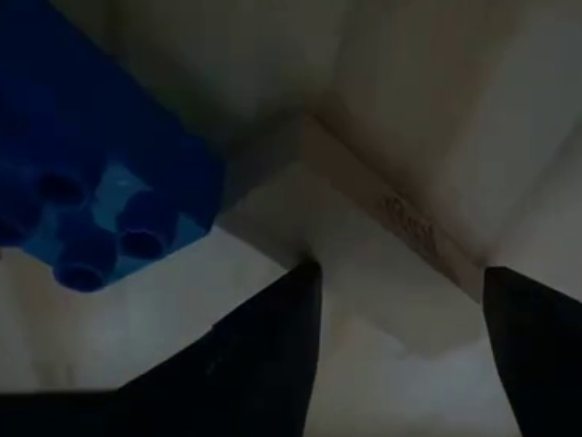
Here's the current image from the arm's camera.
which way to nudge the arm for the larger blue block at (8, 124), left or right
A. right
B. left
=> B
